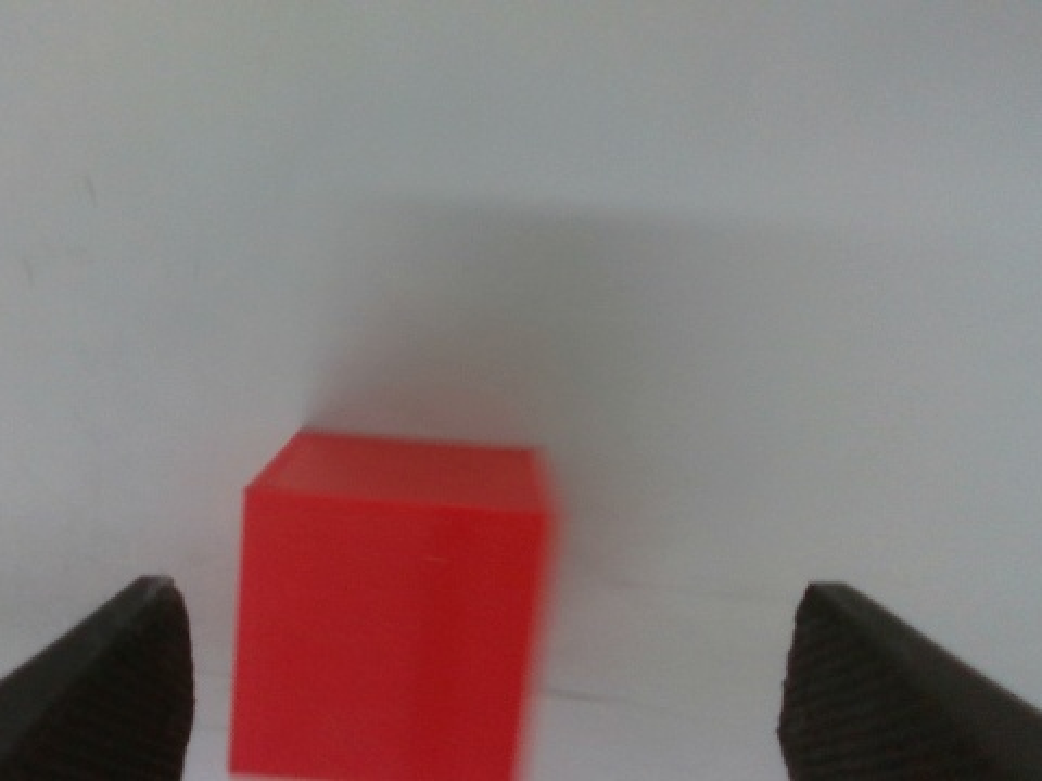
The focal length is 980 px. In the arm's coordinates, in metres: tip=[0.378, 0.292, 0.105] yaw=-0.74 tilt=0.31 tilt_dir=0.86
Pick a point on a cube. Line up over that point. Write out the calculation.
Cube: pixel (389, 630)
Going straight down, the gripper lands at: (472, 587)
Gap right in the picture ≈ -0.013 m
Gap up in the picture ≈ -0.006 m
Picture right, in the arm's axes = (cos(yaw), sin(yaw)) = (cos(-0.74), sin(-0.74)) = (0.738, -0.674)
Picture up, in the arm's axes = (-sin(yaw), cos(yaw)) = (0.674, 0.738)
Move = gap right * picture right + gap up * picture up = -0.013 * (0.738, -0.674) + (-0.006) * (0.674, 0.738) = (-0.014, 0.004) m
Goal = tip + move = (0.378, 0.292) + (-0.014, 0.004) = (0.364, 0.296) m
Length of the move = sqrt((-0.014)^2 + 0.004^2) = 0.015 m
Lined up already (within 0.02 m)? 0.015 < 0.02, so yes
